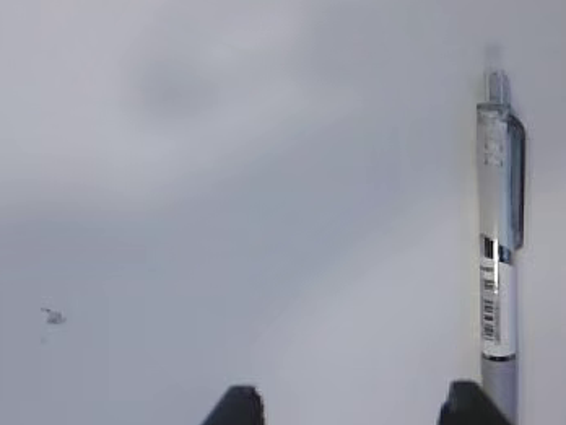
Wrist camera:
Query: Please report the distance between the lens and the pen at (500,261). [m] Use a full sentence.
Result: The distance from the camera to the pen at (500,261) comes out to 0.258m.
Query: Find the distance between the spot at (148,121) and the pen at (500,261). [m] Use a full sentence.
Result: The direct distance between the spot at (148,121) and the pen at (500,261) works out to 0.124m.
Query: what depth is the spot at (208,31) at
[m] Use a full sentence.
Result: The camera is separated from the spot at (208,31) by 0.260m.
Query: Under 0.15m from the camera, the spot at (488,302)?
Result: no
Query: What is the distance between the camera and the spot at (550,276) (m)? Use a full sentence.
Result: From where the picture was taken, the spot at (550,276) is about 0.267m away.
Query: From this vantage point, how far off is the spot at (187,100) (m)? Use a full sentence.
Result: The spot at (187,100) is at a depth of 0.264m.
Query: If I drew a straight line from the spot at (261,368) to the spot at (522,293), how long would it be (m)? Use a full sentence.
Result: Measured in 3D, the distance from the spot at (261,368) to the spot at (522,293) is 0.094m.
